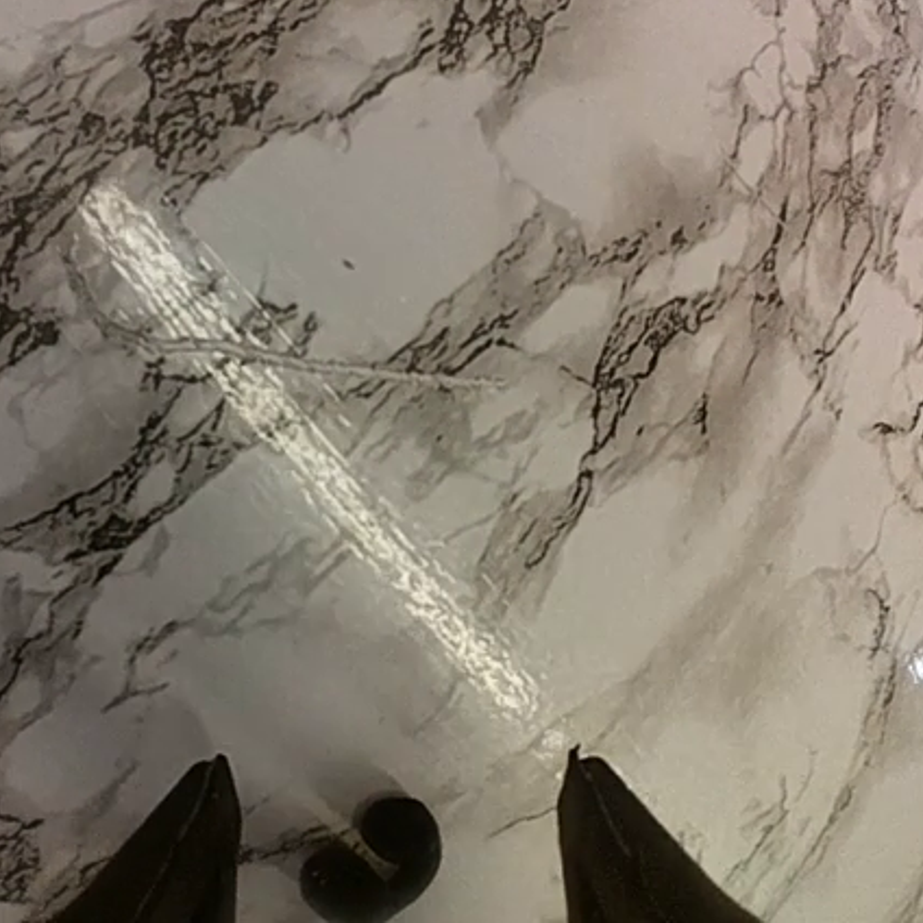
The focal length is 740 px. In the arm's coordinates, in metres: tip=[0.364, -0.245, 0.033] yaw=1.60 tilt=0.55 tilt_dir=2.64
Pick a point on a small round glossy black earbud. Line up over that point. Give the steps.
Small round glossy black earbud: pixel (342, 889)
Spot straight below the gripper: (354, 732)
Gap right in the image ≈ -0.004 m
Gap up in the image ≈ -0.032 m
Image right, in the arm's axes = (cos(yaw), sin(yaw)) = (cos(1.60), sin(1.60)) = (-0.029, 1.000)
Image up, in the arm's axes = (-sin(yaw), cos(yaw)) = (-1.000, -0.029)
Move = gap right * image right + gap up * image up = -0.004 * (-0.029, 1.000) + (-0.032) * (-1.000, -0.029) = (0.032, -0.003) m
Goal = tip + move = (0.364, -0.245) + (0.032, -0.003) = (0.396, -0.248) m
Length of the move = sqrt(0.032^2 + (-0.003)^2) = 0.032 m
Lined up to begin with (within 0.02 m)? 0.032 >= 0.02, so no
